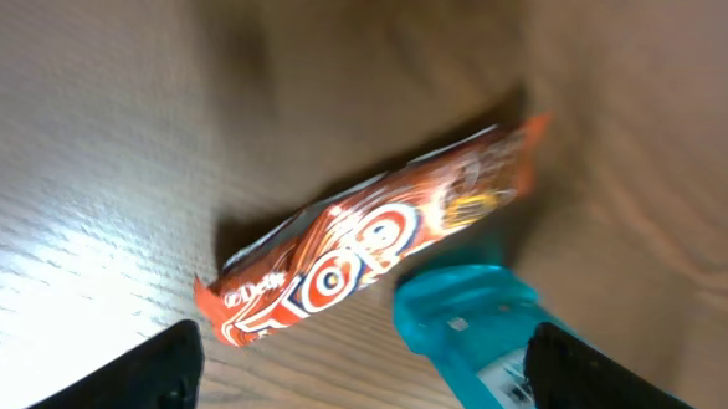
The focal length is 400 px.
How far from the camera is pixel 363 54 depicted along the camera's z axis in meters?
0.174

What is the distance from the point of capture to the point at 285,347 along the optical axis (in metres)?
0.212

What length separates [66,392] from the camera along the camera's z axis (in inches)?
2.47

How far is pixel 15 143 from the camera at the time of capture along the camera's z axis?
142mm

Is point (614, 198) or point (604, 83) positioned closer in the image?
point (604, 83)

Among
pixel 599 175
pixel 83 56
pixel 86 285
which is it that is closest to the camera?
pixel 83 56

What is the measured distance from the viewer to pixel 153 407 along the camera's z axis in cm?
7.9

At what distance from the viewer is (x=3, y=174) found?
14.4 centimetres

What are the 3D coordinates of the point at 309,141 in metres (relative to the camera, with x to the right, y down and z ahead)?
(-0.024, -0.028, 0.178)

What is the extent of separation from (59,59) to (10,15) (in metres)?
0.017

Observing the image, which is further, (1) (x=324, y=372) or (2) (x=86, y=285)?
(1) (x=324, y=372)

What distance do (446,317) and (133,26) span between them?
0.180 m

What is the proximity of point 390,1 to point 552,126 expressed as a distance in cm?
11.5

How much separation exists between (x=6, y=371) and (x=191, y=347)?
134 mm

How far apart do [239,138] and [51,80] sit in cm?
6.7

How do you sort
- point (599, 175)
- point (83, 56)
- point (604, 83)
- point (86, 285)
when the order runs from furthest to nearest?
point (599, 175)
point (604, 83)
point (86, 285)
point (83, 56)

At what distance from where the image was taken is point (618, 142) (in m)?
0.245

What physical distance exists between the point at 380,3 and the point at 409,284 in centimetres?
14.1

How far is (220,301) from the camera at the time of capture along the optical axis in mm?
165

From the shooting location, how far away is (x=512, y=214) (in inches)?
9.22

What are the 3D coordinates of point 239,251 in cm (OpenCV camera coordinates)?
(-5.7, 2.2, 18.4)

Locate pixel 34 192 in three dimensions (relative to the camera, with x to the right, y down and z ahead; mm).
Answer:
(-124, -5, 149)

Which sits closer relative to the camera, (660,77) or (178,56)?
(178,56)
